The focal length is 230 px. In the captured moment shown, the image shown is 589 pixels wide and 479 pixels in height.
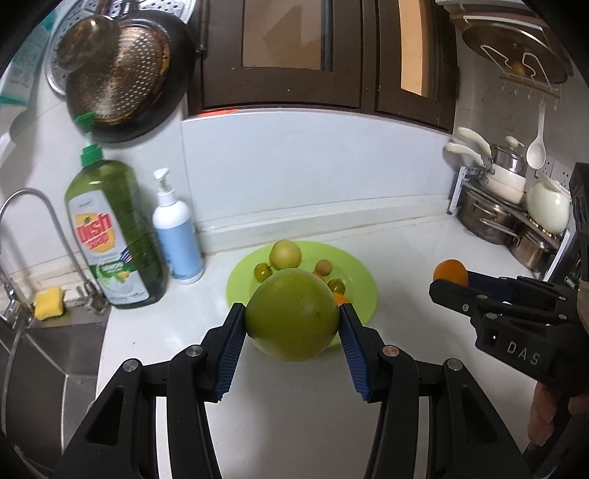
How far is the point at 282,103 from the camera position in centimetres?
37.9

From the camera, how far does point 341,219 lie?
18.89 inches

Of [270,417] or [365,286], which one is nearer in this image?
[270,417]

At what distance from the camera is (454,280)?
13.6 centimetres

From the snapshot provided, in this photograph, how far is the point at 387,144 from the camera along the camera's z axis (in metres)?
0.43

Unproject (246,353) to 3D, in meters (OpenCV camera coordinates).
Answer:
(-0.055, 0.126, 0.252)

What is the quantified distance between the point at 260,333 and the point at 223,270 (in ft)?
0.98

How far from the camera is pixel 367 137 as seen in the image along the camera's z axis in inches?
15.86

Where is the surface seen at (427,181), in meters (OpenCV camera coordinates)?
(0.377, -0.190, 0.528)

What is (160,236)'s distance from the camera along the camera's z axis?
0.29 m

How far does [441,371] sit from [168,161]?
406 mm

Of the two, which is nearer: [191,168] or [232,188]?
[191,168]

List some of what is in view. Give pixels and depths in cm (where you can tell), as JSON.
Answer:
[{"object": "big round green fruit", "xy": [292, 315], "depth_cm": 9.6}, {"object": "lime-green plastic plate", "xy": [359, 269], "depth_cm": 35.7}, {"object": "small orange fruits", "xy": [339, 297]}]

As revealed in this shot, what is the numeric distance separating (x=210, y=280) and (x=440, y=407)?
36.1 cm

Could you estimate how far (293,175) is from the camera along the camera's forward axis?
404 millimetres

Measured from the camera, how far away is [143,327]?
0.27m

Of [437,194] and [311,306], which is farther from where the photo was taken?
[437,194]

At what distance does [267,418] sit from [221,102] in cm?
48.5
